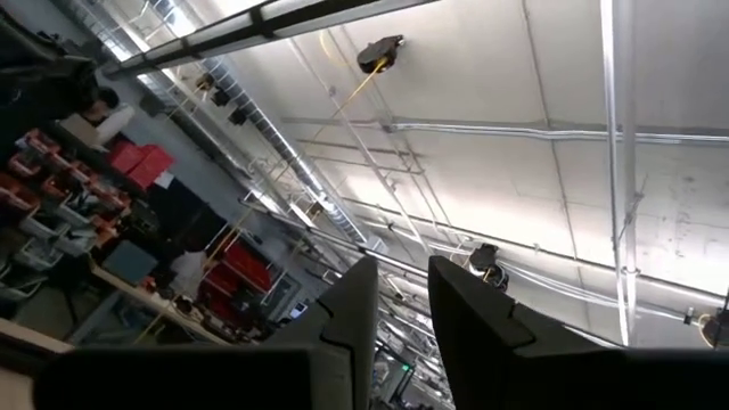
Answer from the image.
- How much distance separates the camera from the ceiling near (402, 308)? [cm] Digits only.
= 570.2
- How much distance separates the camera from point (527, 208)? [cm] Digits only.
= 336.2
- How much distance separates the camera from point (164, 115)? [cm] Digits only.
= 466.0
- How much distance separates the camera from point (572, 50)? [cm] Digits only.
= 206.8
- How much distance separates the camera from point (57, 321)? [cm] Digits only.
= 279.4
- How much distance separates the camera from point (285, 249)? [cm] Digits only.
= 549.8
